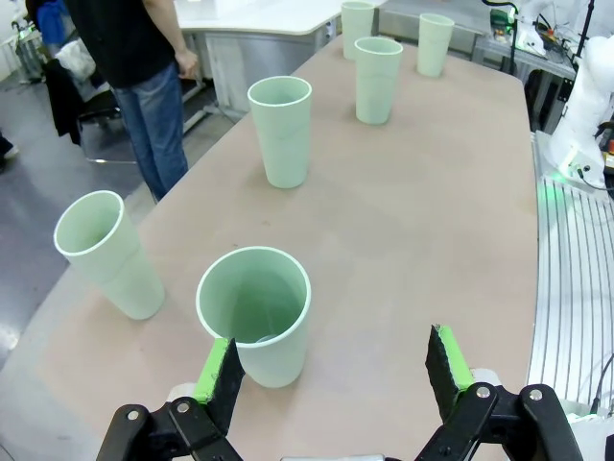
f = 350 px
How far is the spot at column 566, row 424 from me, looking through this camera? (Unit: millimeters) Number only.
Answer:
64
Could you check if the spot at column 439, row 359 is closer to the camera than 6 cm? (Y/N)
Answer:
N
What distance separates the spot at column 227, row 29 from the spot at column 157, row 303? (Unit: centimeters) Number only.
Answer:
119.2
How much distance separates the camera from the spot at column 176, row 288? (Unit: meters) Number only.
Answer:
0.445
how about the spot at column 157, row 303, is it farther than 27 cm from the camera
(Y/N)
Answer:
Y
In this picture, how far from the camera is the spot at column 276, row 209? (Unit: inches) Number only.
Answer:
20.9
